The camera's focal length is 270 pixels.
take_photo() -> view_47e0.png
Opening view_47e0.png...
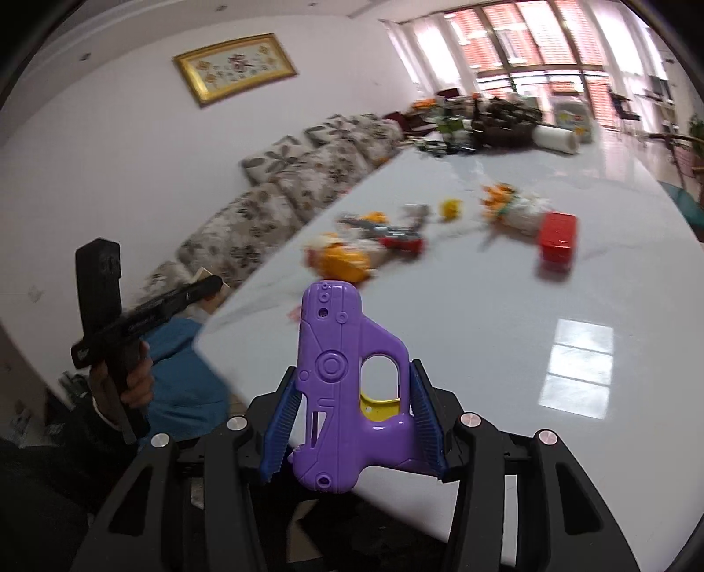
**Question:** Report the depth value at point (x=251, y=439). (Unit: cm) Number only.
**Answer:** 7.2

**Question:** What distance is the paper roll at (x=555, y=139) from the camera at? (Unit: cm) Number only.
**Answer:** 40.6

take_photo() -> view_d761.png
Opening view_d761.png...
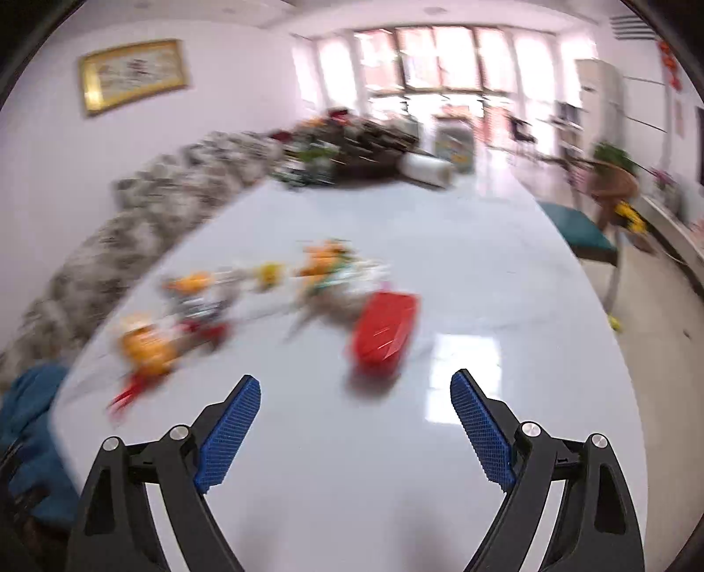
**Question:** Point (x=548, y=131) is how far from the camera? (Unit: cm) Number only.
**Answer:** 274.4

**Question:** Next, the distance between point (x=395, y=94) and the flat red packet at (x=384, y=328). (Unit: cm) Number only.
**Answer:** 492.1

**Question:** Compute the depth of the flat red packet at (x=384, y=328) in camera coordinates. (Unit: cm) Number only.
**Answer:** 22.2

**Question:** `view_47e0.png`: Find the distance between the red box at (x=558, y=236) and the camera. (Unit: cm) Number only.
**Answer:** 21.7

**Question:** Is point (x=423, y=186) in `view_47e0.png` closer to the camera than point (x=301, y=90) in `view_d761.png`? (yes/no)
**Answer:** Yes.

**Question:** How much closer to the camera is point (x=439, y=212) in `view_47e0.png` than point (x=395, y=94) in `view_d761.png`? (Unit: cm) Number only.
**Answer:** 311.0

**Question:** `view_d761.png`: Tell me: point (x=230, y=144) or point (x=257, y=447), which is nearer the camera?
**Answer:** point (x=257, y=447)

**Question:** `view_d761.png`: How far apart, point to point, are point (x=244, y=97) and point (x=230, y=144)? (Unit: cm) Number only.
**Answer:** 79.7

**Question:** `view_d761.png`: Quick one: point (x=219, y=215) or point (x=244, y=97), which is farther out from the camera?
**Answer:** point (x=244, y=97)

